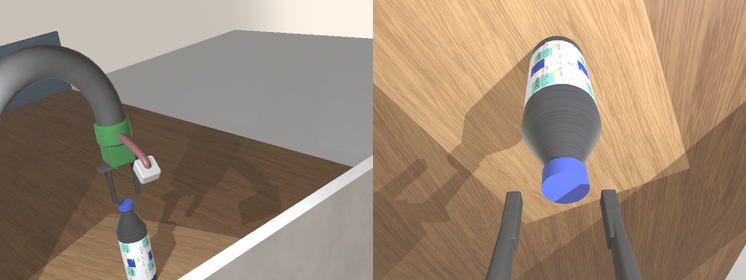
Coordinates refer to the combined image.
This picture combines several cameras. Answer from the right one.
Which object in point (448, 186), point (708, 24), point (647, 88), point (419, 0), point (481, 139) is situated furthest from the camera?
point (448, 186)

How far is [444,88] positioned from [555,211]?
29.9 centimetres

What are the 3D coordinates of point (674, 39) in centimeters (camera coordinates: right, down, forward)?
(13.3, -11.6, 30.1)

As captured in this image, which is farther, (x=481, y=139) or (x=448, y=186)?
(x=448, y=186)

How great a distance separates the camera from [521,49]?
0.990ft

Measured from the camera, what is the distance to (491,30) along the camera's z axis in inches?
11.31

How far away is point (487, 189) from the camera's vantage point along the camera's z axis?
454mm

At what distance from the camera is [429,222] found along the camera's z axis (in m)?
0.51

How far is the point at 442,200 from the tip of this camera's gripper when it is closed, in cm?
39.2

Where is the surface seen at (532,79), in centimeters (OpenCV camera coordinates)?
(-2.4, -5.4, 23.3)

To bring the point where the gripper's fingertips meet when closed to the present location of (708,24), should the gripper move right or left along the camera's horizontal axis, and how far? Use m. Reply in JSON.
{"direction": "right", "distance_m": 0.166}

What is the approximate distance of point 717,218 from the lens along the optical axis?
0.53 m

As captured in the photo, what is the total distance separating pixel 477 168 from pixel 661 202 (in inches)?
13.47

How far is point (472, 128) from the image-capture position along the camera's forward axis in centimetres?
37.0

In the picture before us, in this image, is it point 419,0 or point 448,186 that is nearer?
point 419,0

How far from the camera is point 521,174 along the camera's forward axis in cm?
43.3

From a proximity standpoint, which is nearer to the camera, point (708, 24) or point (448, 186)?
point (708, 24)

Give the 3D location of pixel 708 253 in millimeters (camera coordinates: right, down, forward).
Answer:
(357, 273, 627)

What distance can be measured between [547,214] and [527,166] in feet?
0.44

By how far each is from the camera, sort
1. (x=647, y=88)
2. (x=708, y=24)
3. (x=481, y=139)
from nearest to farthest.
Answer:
(x=708, y=24)
(x=647, y=88)
(x=481, y=139)

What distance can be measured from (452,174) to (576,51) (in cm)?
28.8

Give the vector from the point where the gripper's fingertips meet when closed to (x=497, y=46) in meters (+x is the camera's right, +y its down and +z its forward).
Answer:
(-0.073, -0.140, 0.151)

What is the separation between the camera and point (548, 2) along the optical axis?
27.1 centimetres

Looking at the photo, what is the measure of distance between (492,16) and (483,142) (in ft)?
0.58

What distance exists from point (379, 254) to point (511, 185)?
15.13 inches

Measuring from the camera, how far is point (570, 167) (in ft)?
0.51

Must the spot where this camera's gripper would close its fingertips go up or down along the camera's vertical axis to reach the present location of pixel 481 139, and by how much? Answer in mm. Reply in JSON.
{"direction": "up", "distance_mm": 33}
